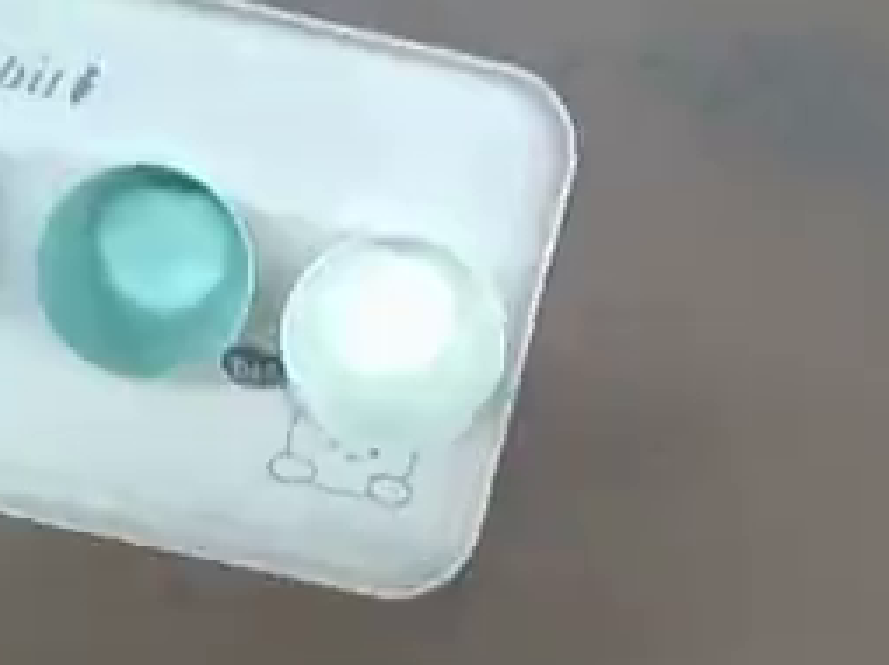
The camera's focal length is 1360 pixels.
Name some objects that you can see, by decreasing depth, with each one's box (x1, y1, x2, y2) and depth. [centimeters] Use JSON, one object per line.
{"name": "white cup", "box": [280, 238, 508, 448], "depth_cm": 55.0}
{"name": "teal green cup", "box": [38, 164, 256, 378], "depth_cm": 53.0}

